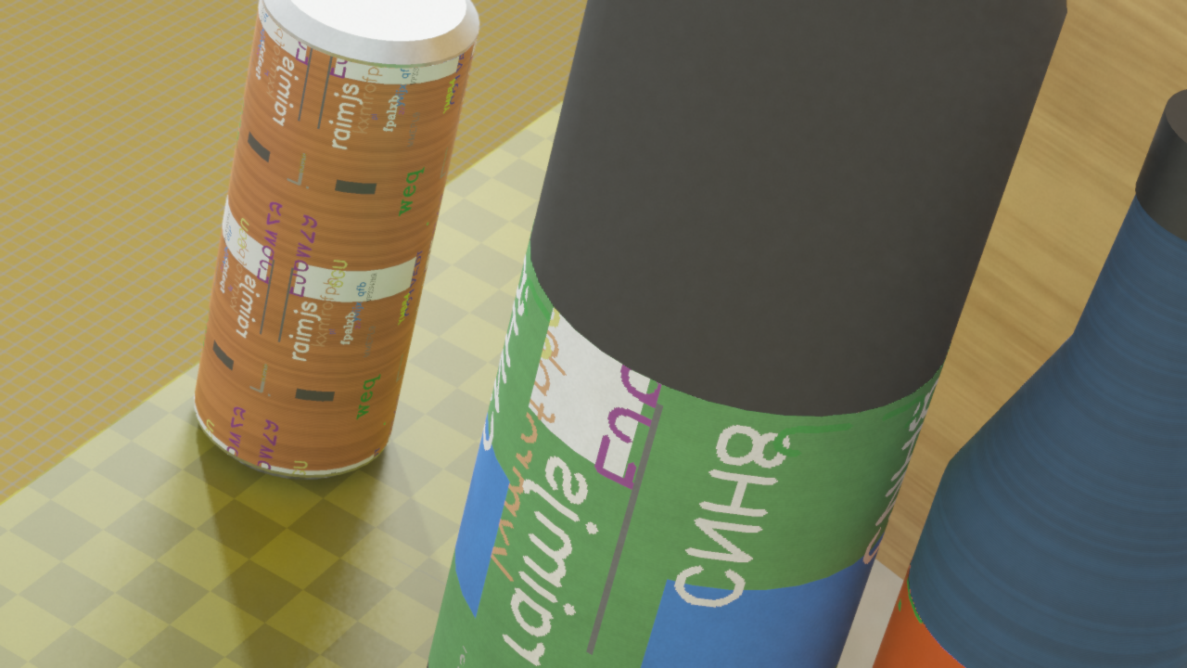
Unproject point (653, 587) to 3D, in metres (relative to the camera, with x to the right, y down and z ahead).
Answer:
(0.012, 0.051, 0.570)

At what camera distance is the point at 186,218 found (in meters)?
2.408

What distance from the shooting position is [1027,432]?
0.545 metres

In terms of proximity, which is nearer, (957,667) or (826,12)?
(826,12)

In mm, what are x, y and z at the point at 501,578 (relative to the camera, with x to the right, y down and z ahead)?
(-19, 51, 592)

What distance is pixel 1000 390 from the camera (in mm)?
720

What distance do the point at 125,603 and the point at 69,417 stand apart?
1498 millimetres

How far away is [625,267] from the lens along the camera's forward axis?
537 millimetres

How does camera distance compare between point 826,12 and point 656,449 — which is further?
point 656,449

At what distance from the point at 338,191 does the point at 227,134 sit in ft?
6.113

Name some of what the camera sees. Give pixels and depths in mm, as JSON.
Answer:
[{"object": "can", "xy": [329, 227], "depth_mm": 693}]

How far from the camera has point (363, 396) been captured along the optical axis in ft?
2.395

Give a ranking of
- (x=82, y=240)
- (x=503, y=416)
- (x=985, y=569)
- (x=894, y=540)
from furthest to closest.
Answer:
(x=82, y=240) → (x=894, y=540) → (x=503, y=416) → (x=985, y=569)

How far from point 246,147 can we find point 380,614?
120 millimetres

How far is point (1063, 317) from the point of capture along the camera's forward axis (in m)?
0.699

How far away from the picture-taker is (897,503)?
757mm

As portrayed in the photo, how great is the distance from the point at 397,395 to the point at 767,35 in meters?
0.269

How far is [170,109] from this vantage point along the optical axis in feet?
8.332
